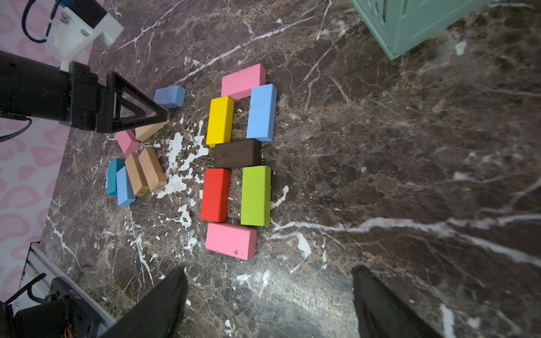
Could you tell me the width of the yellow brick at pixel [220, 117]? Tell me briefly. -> Best guess: 3.3 centimeters.
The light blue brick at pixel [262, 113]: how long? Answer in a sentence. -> I make the light blue brick at pixel [262, 113] about 6.3 centimeters.
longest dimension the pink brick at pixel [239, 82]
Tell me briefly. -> Maybe 6.4 centimeters.
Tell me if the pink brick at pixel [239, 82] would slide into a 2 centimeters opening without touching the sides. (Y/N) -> N
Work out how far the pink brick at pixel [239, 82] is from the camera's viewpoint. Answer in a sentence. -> It's 24.5 centimeters away.
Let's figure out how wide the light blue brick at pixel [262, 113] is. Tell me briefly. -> Probably around 3.2 centimeters.
